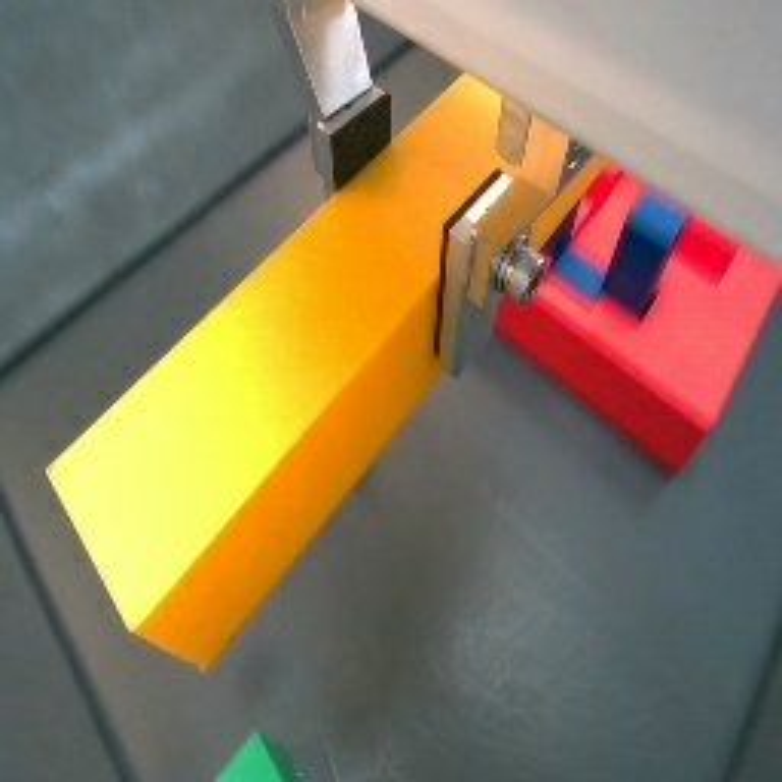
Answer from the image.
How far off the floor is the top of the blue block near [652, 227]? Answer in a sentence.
The top of the blue block near [652, 227] is 0.110 m above the floor.
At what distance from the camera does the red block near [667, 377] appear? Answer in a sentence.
The z-distance from the camera to the red block near [667, 377] is 0.318 m.
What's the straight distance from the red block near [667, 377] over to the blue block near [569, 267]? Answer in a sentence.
The distance from the red block near [667, 377] to the blue block near [569, 267] is 0.100 m.
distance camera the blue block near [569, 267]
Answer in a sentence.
From the viewpoint of this photo, the blue block near [569, 267] is 0.379 m away.
